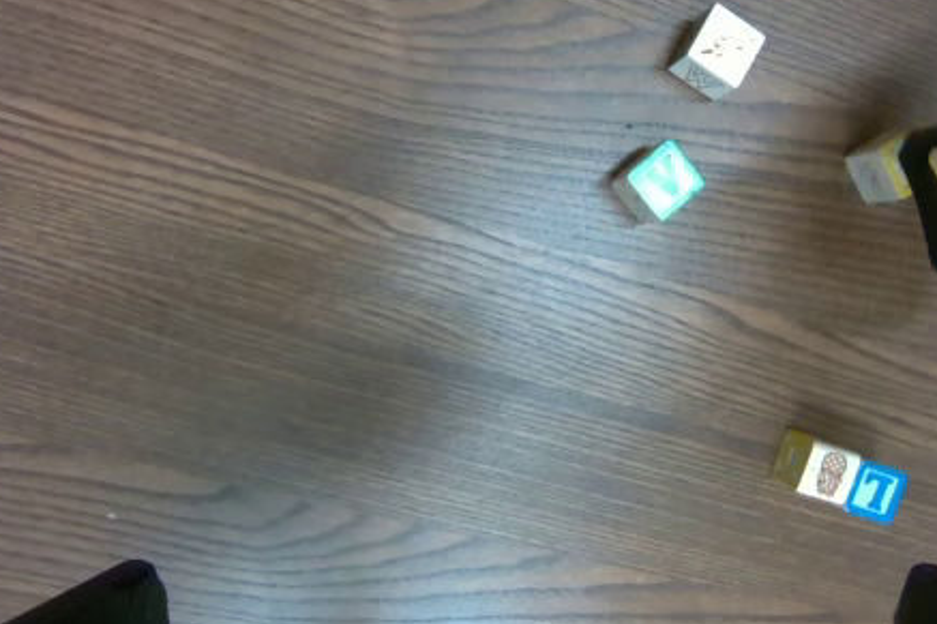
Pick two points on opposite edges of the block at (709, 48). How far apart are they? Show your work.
True span ≈ 3.3 cm
Edge pixels: (689, 34), (744, 71)
Apparent span = √((744 − 689)² + (71 − 34)²) = 66 px
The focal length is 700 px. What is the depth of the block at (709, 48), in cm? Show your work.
Distance = focal length × true span ÷ apparent span = 700 × 3.3 ÷ 66 = 35.0 cm
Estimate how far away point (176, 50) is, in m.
0.33
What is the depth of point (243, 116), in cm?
33.8
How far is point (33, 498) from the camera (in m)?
0.35
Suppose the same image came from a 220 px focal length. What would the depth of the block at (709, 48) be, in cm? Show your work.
Distance = focal length × true span ÷ apparent span = 220 × 3.3 ÷ 66 = 11.0 cm
